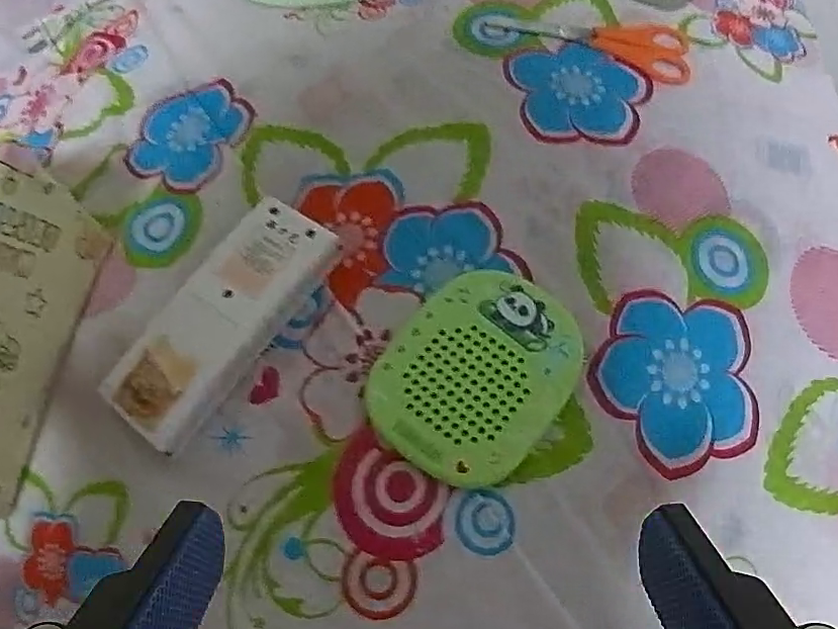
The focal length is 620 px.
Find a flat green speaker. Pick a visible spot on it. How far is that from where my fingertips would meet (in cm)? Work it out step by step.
Where the fingertips would meet: pixel (434, 518), depth ~ 12.9 cm
Flat green speaker: pixel (476, 378), depth ~ 25.5 cm
Ahead = object depth - fingertip depth = 25.5 - 12.9 = 12.6 cm
Right of the fingertips ~ 1.8 cm
Down from the fingertips ~ -2.3 cm
Straight-line distance = sqrt(ahead**2 + right**2 + down**2) = sqrt(12.6**2 + 1.8**2 + (-2.3)**2) = 12.9 cm
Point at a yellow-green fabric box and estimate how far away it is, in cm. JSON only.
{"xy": [1, 343], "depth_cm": 22.4}
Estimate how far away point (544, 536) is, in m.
0.236
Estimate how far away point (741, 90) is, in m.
0.324
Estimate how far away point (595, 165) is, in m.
0.303
